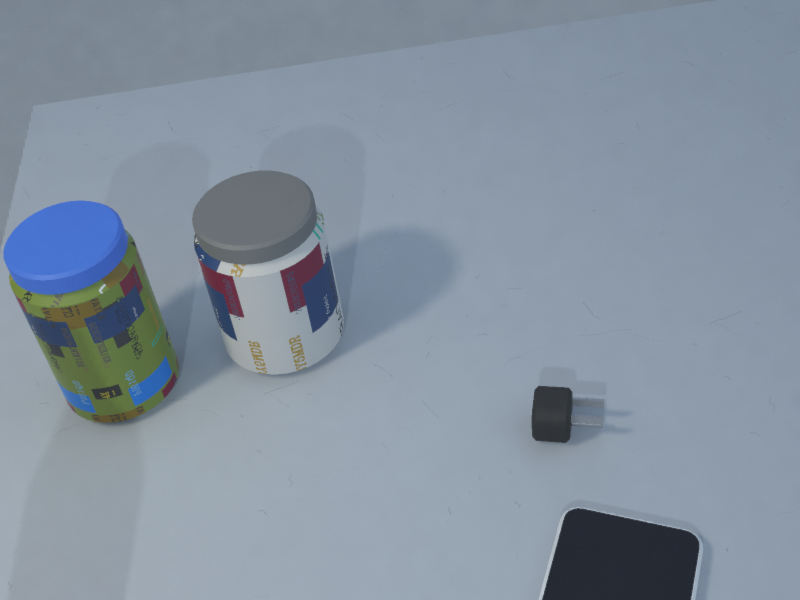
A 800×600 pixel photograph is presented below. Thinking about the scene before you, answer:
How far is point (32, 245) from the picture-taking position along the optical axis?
2.042ft

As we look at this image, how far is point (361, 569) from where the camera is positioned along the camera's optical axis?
0.60 m

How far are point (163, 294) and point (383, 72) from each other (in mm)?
306

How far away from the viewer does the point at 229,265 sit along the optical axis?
642mm

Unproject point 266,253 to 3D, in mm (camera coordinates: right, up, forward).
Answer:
(-78, 27, 632)

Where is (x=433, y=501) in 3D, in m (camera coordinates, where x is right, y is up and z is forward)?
(0.019, -0.116, 0.623)

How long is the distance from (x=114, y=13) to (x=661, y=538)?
8.982 feet

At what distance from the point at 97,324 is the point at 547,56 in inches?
19.38

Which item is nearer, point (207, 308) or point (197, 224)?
point (197, 224)

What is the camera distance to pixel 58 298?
613 mm

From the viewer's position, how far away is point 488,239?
780mm

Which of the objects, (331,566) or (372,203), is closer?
(331,566)

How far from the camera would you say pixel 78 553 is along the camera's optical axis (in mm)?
623

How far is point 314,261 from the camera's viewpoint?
0.66 metres

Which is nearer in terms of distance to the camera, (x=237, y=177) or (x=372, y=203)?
(x=237, y=177)

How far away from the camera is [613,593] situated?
56.1cm

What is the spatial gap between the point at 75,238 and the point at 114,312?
0.157ft
